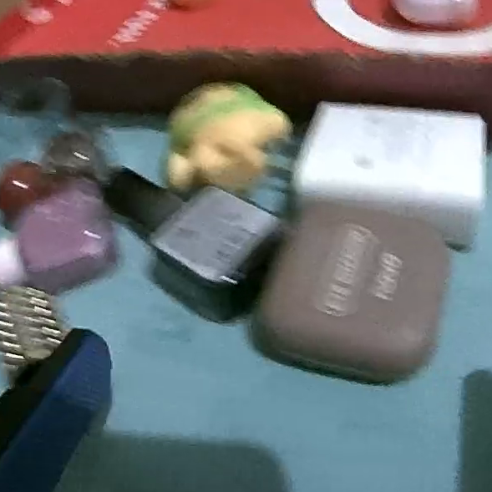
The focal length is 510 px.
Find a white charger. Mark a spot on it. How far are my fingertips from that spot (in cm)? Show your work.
Where the fingertips would meet: at (322, 328), depth ≈ 12.9 cm
White charger: at (416, 163), depth ≈ 15.7 cm
Forward = object depth − fingertip depth = 15.7 − 12.9 = 2.8 cm
Right of the fingertips ≈ 3.0 cm
Down from the fingertips ≈ -4.4 cm
Straight-line distance = √(forward² + right² + down²) = √(2.8² + 3.0² + (-4.4)²) = 6.0 cm
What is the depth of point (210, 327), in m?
0.148
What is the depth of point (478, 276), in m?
0.152
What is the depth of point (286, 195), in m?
0.185
